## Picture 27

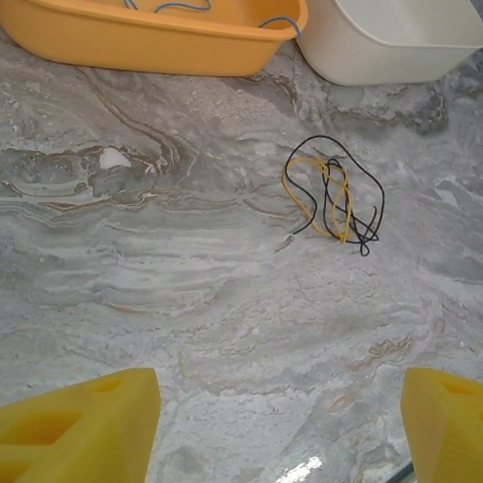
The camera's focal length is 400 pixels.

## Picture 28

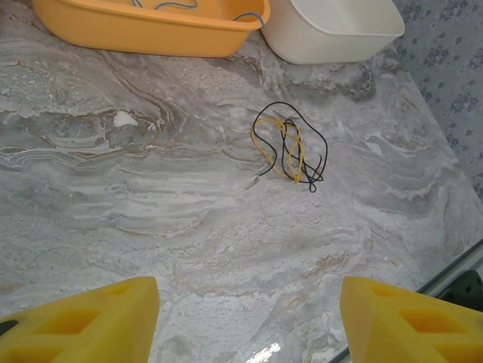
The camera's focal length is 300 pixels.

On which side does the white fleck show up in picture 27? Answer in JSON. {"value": "left"}
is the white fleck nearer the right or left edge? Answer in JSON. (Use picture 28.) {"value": "left"}
